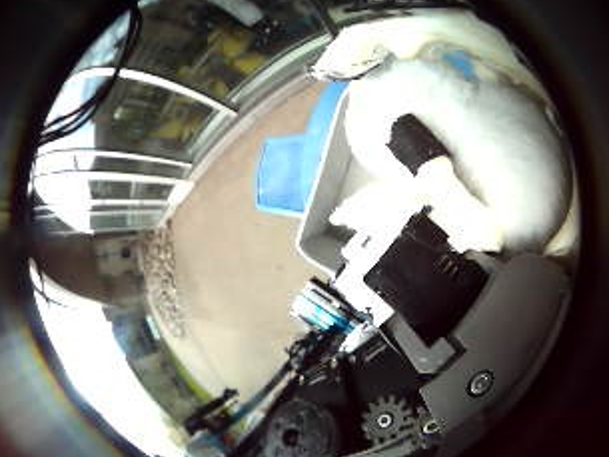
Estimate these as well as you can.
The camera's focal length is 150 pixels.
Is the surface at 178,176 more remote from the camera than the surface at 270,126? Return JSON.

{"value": true}

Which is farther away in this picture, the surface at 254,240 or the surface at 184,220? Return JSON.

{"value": "surface at 184,220"}

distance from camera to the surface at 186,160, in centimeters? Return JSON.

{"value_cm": 164}

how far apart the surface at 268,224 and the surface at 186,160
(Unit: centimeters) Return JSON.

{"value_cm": 158}

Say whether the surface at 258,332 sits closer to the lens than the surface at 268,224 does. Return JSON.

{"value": false}

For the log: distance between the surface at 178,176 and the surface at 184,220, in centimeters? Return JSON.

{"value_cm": 101}

